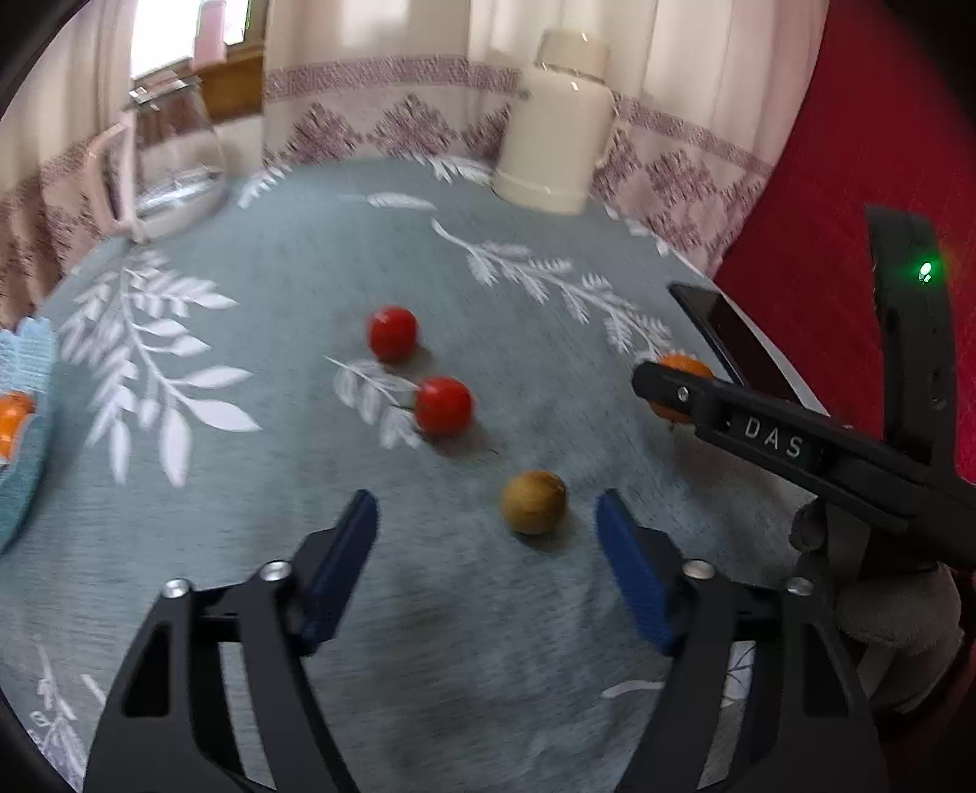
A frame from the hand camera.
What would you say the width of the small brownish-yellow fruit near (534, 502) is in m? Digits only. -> 0.026
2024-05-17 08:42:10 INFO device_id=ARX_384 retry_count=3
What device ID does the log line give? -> The device ID in the log line is ARX_384.
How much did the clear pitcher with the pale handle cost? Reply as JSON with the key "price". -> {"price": "can't tell from the photo"}
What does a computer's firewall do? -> A firewall monitors network traffic and blocks connections that its rules don't allow.
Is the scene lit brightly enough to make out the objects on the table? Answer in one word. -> Yes
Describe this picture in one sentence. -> A gripper with blue-lined jaws is held over a table with a grey-blue, leaf-patterned cloth, where small red, brownish and orange round items lie, with a glass pitcher and a cream flask near the curtains behind.
